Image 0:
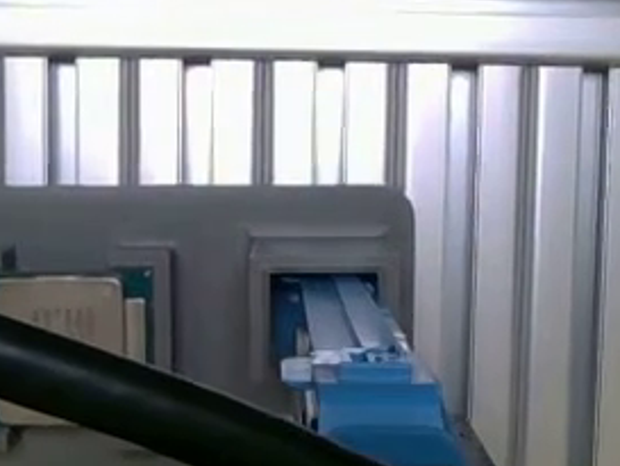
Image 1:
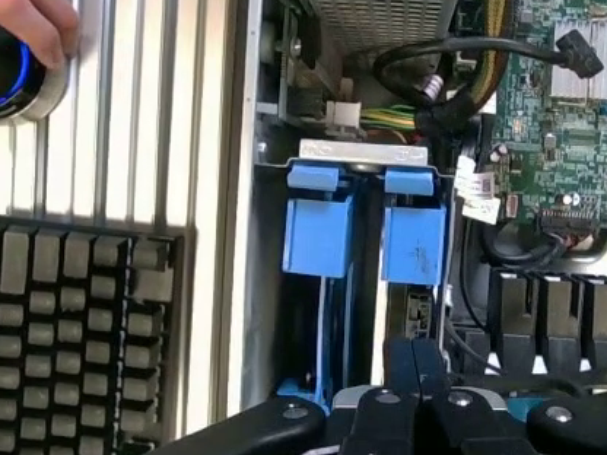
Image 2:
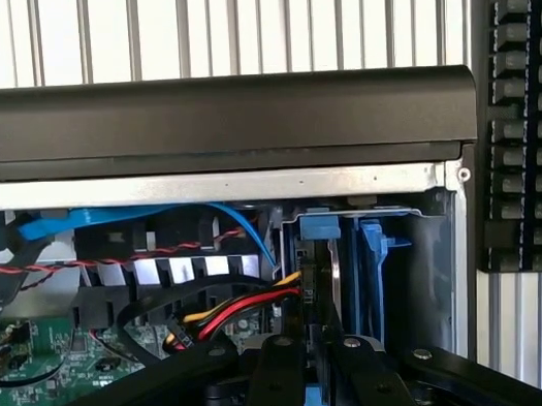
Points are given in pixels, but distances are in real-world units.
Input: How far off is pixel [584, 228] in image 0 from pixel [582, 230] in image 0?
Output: About 1 mm
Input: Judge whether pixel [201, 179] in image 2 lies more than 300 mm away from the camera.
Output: No
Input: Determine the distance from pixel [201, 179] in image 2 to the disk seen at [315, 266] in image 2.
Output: About 62 mm
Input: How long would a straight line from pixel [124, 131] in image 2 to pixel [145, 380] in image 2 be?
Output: About 96 mm
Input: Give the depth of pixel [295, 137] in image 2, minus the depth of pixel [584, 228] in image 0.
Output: -125 mm
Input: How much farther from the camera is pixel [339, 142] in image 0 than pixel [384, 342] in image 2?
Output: 62 mm
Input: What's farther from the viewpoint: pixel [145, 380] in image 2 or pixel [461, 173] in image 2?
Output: Pixel [461, 173] in image 2
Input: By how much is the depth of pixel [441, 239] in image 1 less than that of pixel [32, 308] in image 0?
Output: 52 mm
